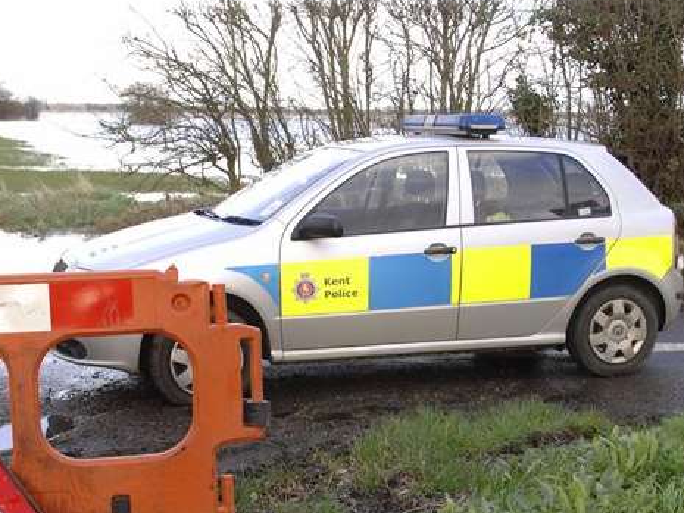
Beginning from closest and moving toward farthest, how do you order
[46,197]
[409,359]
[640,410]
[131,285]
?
[131,285] < [640,410] < [409,359] < [46,197]

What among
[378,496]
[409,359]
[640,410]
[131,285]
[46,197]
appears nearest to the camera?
[131,285]

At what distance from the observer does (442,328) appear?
706 cm

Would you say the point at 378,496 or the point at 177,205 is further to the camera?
the point at 177,205

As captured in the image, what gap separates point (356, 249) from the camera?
22.4 feet

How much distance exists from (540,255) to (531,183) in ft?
1.66

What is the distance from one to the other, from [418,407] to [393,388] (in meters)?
0.86

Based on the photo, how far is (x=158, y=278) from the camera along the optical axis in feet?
12.8

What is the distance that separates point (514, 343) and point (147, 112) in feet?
26.7

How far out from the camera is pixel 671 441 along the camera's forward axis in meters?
4.72

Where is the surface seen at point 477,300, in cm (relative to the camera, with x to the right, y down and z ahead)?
(87, 28, 707)

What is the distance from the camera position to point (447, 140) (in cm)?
734

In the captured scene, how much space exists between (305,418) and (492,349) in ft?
4.75

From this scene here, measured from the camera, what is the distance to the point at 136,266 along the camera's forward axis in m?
6.58

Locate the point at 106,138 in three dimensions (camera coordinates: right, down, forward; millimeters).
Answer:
(-2935, -1460, 14222)

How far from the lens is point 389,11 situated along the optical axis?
14276mm

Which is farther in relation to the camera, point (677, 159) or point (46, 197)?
point (46, 197)

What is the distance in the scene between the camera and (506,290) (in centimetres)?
715

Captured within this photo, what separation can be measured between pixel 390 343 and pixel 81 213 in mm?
9799

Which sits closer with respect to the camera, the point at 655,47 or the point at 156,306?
the point at 156,306

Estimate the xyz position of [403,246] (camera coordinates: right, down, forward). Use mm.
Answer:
(388, -63, 6924)

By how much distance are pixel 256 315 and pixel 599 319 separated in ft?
7.83

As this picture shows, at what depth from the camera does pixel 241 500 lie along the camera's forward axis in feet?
15.9
